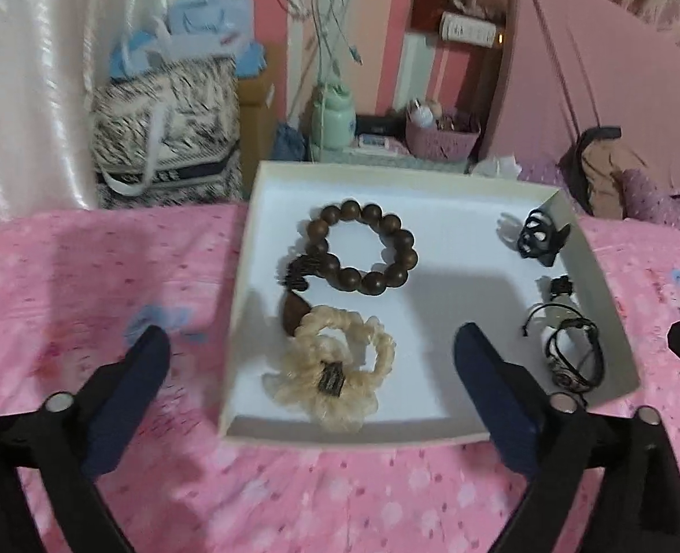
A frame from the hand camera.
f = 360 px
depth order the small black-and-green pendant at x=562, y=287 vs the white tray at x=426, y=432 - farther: the small black-and-green pendant
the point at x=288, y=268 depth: 0.273 m
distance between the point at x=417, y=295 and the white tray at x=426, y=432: 0.111 m
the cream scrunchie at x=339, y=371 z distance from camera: 0.226 m
